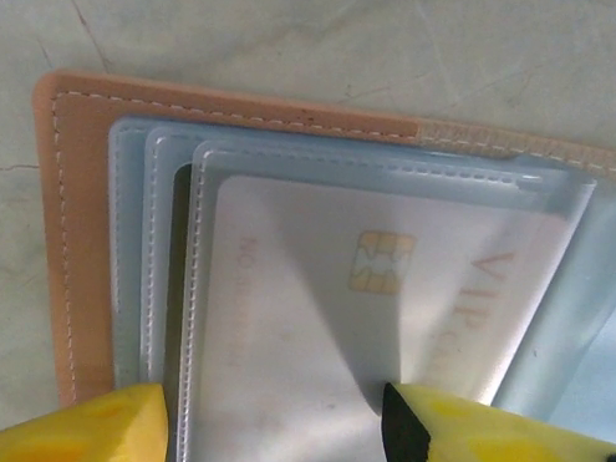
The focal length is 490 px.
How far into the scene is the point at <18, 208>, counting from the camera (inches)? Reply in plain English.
The range from the camera to the point at <18, 208> is 3.3 inches.
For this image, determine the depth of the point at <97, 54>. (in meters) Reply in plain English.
The distance between the lens and the point at <97, 54> is 0.073 meters.
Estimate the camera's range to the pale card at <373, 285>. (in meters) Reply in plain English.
Seen from the camera, the pale card at <373, 285> lies at a depth of 0.090 meters.
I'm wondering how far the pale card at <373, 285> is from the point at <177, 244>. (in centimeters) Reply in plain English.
The distance separating the point at <177, 244> and the pale card at <373, 285> is roughly 3.6 centimeters.
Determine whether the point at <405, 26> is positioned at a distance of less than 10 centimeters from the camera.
Yes.
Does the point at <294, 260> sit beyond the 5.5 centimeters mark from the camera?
Yes.
